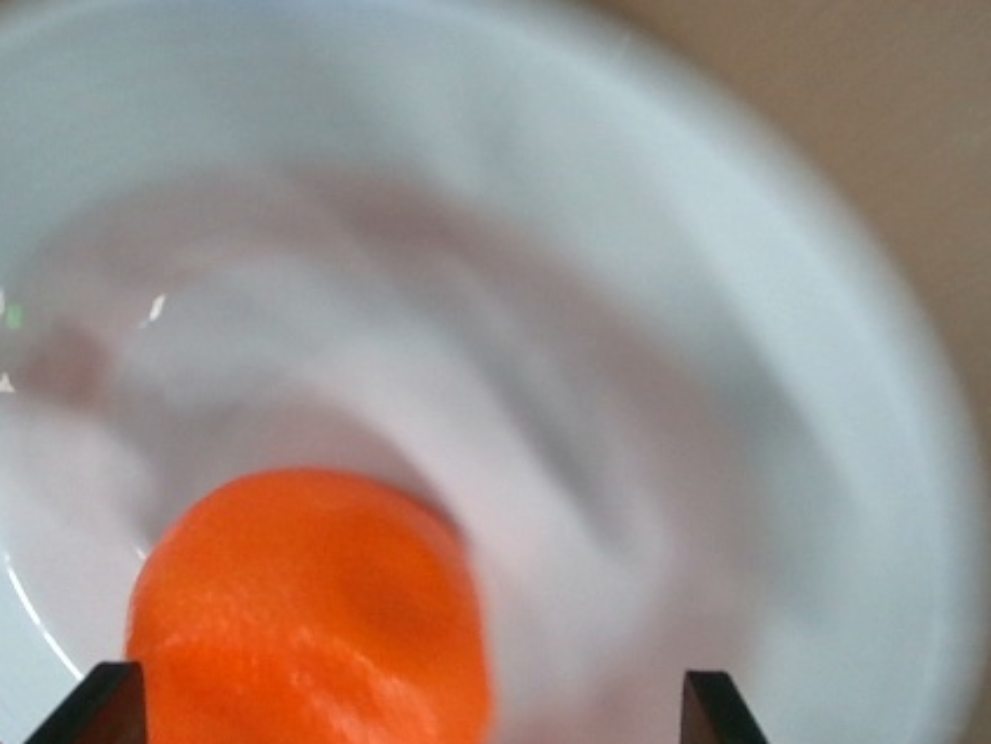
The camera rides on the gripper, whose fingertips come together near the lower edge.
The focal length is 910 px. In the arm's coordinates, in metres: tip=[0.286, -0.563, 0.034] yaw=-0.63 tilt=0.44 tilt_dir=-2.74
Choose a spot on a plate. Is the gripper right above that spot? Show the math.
Plate: at (221, 207)
Going straight down, the gripper lands at: (415, 720)
Error right in the image ≈ -0.042 m
Error up in the image ≈ 0.083 m
Image right, in the arm's axes = (cos(yaw), sin(yaw)) = (cos(-0.63), sin(-0.63)) = (0.808, -0.589)
Image up, in the arm's axes = (-sin(yaw), cos(yaw)) = (0.589, 0.808)
Move = error right · image right + error up · image up = -0.042 · (0.808, -0.589) + 0.083 · (0.589, 0.808) = (0.015, 0.092) m
New position = tip + move = (0.286, -0.563) + (0.015, 0.092) = (0.301, -0.471) m
Distance to move = √(0.015² + 0.092²) = 0.093 m
Lined up (within 0.02 m)? 0.093 ≥ 0.02, so no
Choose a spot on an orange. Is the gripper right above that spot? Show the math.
Orange: at (306, 637)
Going straight down, the gripper lands at: (415, 720)
Error right in the image ≈ -0.017 m
Error up in the image ≈ 0.021 m
Image right, in the arm's axes = (cos(yaw), sin(yaw)) = (cos(-0.63), sin(-0.63)) = (0.808, -0.589)
Image up, in the arm's axes = (-sin(yaw), cos(yaw)) = (0.589, 0.808)
Move = error right · image right + error up · image up = -0.017 · (0.808, -0.589) + 0.021 · (0.589, 0.808) = (-0.001, 0.027) m
New position = tip + move = (0.286, -0.563) + (-0.001, 0.027) = (0.285, -0.536) m
Distance to move = √((-0.001)² + 0.027²) = 0.027 m
Lined up (within 0.02 m)? 0.027 ≥ 0.02, so no
